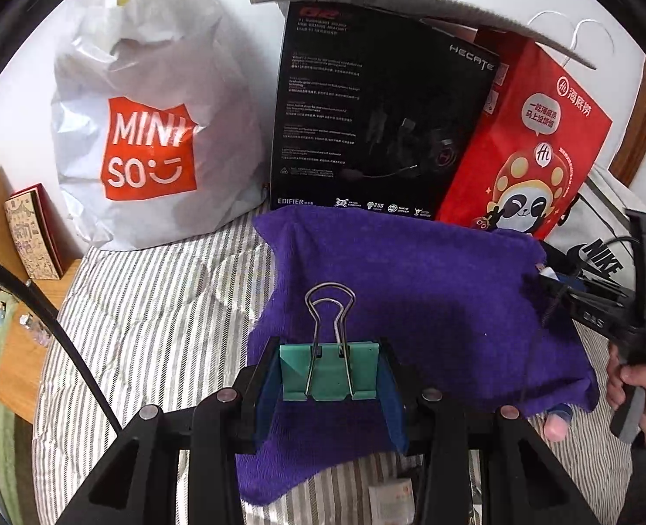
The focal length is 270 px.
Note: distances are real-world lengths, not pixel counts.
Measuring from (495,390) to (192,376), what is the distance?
0.26 m

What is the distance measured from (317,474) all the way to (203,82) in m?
0.27

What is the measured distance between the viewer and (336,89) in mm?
202

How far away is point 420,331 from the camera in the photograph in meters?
0.22

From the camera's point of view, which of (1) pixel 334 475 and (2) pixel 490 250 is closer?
(1) pixel 334 475

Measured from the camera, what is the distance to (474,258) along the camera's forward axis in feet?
0.93

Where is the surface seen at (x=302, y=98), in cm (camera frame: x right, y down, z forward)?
(-1.9, -14.7, 20.7)

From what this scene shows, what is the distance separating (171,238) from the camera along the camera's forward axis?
242 mm

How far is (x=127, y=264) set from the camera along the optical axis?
22.5 cm

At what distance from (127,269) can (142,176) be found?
114 millimetres

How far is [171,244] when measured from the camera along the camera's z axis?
0.829 feet

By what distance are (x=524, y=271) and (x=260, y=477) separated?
367 mm

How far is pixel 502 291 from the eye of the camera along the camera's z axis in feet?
0.87

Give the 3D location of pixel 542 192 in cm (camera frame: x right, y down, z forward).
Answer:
(29.6, -10.1, 26.4)

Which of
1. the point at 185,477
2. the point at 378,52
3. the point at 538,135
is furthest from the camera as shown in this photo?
the point at 538,135

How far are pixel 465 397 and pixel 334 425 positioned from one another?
11.4 cm

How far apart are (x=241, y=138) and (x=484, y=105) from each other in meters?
0.25

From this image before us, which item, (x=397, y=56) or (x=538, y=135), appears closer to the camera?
(x=397, y=56)

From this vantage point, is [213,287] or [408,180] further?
[408,180]

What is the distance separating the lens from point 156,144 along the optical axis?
5.80 inches

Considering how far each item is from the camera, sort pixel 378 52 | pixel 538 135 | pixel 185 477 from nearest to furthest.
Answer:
pixel 185 477 < pixel 378 52 < pixel 538 135

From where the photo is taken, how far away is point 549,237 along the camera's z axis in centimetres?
33.5

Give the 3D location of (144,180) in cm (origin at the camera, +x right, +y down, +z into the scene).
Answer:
(-13.5, -6.4, 16.3)
